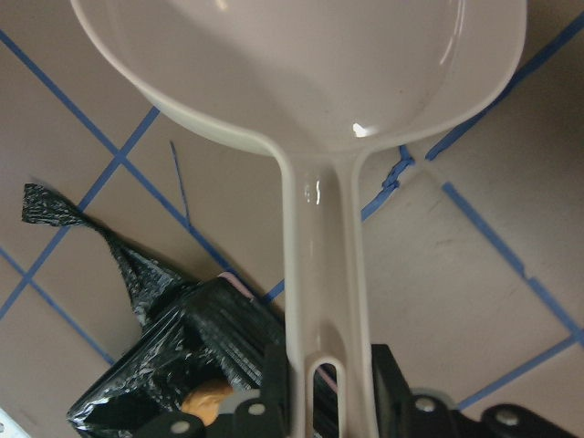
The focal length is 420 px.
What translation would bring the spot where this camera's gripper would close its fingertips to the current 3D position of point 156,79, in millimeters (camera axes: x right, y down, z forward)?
(-81, -127, 49)

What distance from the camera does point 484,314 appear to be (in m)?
0.44

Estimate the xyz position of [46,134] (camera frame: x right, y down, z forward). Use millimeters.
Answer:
(-297, -103, 505)

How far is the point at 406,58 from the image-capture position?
23.6 cm

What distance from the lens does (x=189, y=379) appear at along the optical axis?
0.52 metres

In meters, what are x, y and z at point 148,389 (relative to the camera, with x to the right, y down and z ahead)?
(-0.182, 0.210, 0.526)

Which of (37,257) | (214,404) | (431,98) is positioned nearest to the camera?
(431,98)

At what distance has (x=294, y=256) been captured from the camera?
15.0 centimetres

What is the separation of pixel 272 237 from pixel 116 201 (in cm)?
19.7

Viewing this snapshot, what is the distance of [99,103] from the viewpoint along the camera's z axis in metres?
0.48

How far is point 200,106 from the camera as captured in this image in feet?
0.72

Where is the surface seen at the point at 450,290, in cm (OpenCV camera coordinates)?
(16.4, 7.4, 44.6)

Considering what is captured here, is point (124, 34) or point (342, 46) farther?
point (342, 46)

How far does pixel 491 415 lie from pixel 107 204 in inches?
19.55

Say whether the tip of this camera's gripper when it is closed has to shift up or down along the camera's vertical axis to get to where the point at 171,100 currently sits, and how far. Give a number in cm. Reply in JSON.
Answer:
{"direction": "up", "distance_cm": 10.4}

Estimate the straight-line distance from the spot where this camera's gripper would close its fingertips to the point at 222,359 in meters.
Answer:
0.29

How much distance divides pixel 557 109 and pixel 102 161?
47.6 cm

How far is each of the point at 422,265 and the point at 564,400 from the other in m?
0.21

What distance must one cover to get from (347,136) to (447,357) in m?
0.34

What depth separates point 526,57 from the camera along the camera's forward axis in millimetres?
370

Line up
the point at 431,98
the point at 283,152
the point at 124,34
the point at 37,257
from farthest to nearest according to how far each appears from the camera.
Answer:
the point at 37,257, the point at 431,98, the point at 124,34, the point at 283,152

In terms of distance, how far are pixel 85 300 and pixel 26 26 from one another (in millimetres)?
339

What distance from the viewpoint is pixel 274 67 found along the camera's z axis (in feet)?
0.79

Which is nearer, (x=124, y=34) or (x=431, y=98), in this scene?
(x=124, y=34)

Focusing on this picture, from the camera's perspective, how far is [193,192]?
18.96 inches

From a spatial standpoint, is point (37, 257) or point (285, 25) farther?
point (37, 257)

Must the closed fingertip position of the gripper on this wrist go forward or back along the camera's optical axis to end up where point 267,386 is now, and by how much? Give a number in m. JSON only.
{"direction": "back", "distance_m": 0.035}
